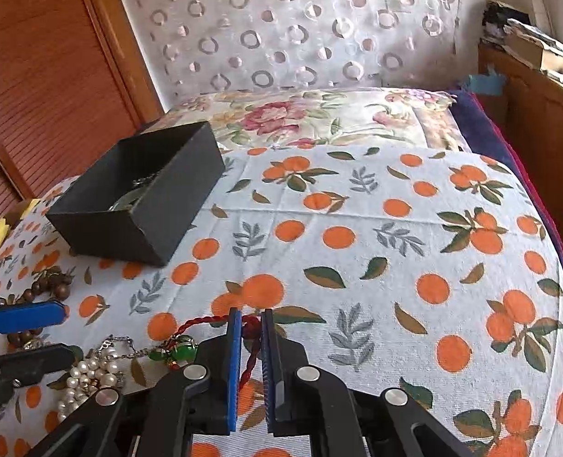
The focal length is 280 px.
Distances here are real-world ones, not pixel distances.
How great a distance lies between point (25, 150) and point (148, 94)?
1.53 metres

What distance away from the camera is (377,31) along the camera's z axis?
146.4cm

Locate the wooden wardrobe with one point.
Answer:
[0, 76]

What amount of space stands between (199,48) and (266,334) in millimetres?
2231

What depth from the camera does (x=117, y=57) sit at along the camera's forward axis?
100.3 cm

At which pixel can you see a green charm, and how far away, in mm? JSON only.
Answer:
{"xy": [179, 352], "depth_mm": 137}

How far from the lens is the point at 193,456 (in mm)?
99

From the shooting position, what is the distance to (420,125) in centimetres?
84.1

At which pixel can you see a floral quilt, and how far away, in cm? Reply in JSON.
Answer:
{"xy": [321, 117], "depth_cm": 97.2}

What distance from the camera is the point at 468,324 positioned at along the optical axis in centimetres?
12.6

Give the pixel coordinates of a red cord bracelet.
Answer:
(252, 327)

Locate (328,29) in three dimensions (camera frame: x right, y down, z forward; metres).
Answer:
(0.352, -1.328, 1.533)

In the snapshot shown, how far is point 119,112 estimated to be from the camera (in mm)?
1092

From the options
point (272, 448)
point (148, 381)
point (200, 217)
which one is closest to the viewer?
point (272, 448)

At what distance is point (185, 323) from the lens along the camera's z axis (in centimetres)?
15.6

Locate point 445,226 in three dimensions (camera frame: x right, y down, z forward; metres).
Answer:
(0.117, -0.003, 0.178)

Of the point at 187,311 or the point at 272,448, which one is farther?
the point at 187,311

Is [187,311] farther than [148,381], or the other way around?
[187,311]

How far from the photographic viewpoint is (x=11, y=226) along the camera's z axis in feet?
1.45

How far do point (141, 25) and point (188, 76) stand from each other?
621mm

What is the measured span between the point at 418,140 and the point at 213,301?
0.83 m
